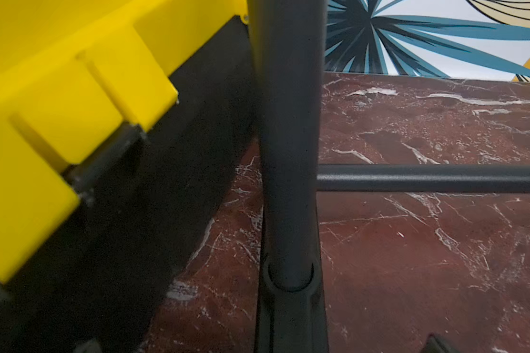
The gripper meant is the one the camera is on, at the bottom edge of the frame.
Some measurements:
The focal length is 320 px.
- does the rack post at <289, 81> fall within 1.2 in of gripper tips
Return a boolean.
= False
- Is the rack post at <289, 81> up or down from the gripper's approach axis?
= Up
